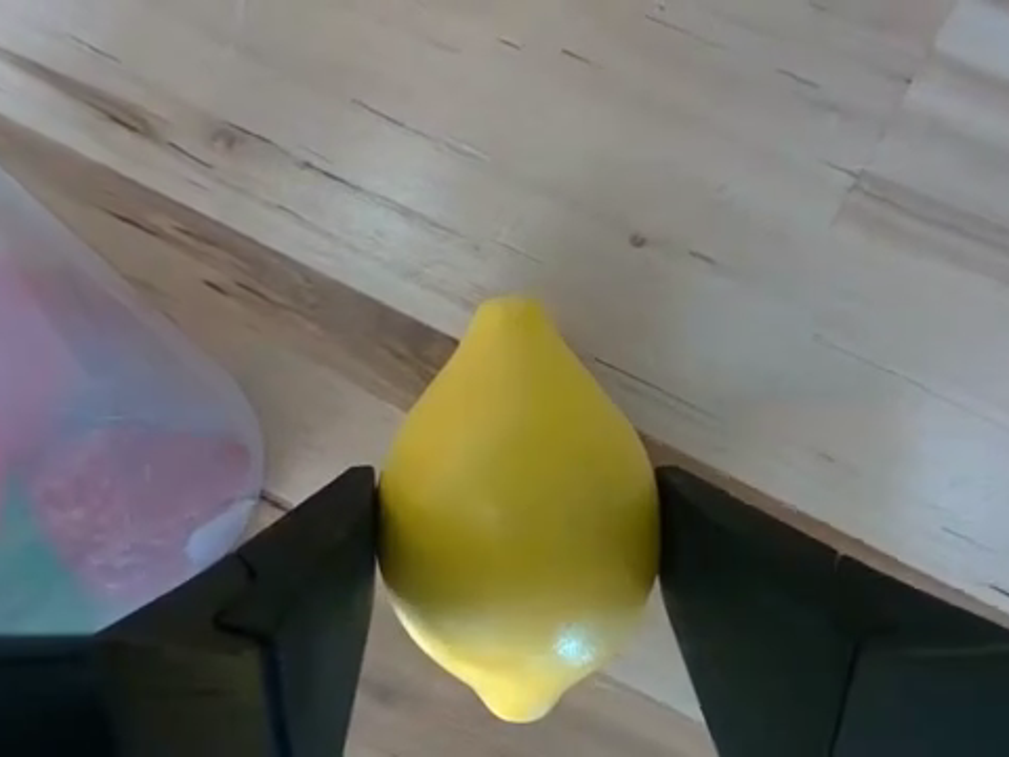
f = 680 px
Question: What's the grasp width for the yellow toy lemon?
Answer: About 0.044 metres.

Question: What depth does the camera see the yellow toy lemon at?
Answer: About 0.091 metres.

